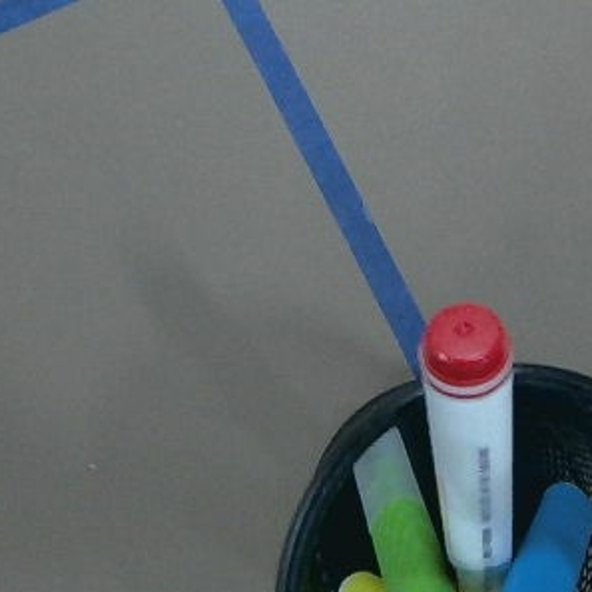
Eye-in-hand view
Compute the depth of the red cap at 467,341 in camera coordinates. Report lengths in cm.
~14.9 centimetres
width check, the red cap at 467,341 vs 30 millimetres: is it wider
no
